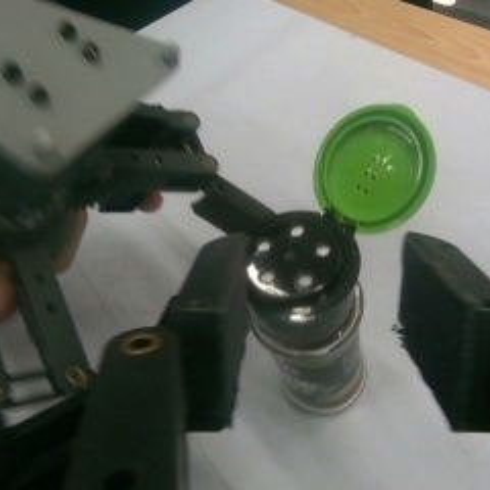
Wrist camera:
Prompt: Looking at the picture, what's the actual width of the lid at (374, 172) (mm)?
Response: 38 mm

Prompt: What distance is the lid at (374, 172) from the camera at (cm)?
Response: Roughly 14.0 cm.

